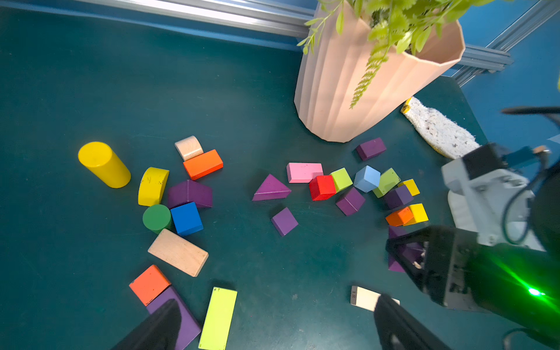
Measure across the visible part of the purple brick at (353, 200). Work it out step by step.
Real size ≈ 3.8 cm
Endpoints: (342, 211), (360, 194)
Size in pixels = √((360 - 342)² + (211 - 194)²) = 25 px
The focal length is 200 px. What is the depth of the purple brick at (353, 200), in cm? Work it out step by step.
Depth = focal length × real size / size in pixels = 200 × 3.8 / 25 = 30.4 cm
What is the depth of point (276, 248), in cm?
28.6
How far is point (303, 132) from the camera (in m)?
0.368
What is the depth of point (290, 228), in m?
0.286
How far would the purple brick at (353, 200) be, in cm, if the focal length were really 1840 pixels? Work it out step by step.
Depth = focal length × real size / size in pixels = 1840 × 3.8 / 25 = 279.7 cm
